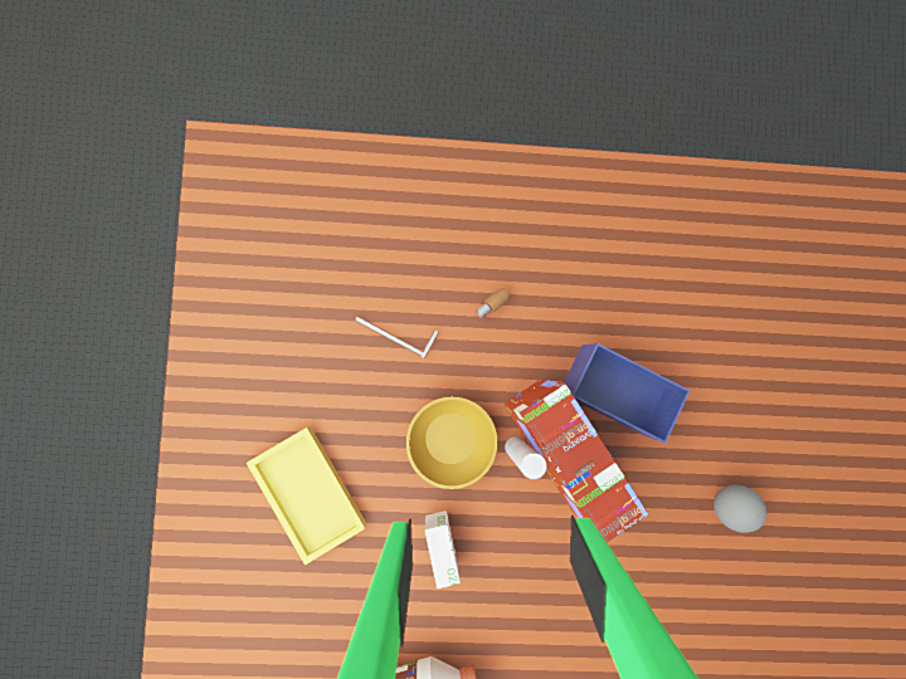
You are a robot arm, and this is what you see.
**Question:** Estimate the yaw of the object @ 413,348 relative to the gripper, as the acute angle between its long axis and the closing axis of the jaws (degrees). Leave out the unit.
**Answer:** 29

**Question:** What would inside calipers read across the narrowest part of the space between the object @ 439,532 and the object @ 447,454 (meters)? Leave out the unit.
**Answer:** 0.029

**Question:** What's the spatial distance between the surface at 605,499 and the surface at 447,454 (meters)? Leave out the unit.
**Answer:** 0.148

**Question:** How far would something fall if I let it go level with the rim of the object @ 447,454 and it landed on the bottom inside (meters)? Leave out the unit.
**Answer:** 0.022

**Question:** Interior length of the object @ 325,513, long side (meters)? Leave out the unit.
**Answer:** 0.098

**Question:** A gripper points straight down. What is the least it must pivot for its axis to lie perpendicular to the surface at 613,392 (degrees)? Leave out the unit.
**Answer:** 0

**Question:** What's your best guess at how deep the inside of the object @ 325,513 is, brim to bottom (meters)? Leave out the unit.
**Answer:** 0.008

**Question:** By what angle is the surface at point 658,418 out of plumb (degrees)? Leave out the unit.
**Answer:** 1

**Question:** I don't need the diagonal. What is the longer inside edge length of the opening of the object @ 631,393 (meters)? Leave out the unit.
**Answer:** 0.092

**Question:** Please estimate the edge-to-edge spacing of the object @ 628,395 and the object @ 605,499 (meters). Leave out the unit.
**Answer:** 0.008

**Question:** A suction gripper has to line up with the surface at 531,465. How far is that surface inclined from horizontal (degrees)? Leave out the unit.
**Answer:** 0

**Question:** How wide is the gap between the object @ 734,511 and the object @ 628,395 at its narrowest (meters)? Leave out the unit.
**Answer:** 0.083

